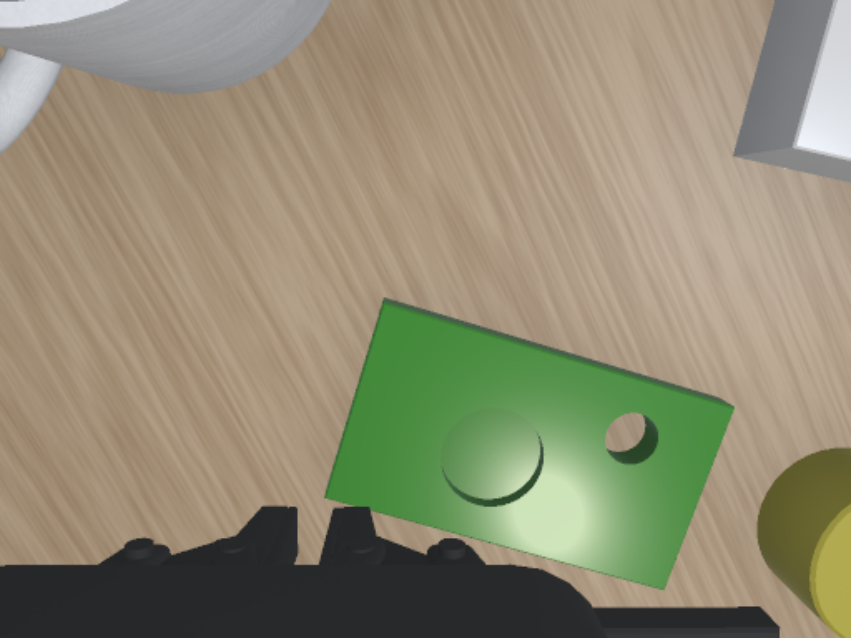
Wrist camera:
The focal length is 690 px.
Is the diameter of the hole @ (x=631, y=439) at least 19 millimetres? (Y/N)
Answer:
N.
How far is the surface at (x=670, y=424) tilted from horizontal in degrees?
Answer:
0
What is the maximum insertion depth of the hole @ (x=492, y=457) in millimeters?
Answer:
5
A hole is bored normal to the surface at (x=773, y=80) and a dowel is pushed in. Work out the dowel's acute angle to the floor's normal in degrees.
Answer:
90
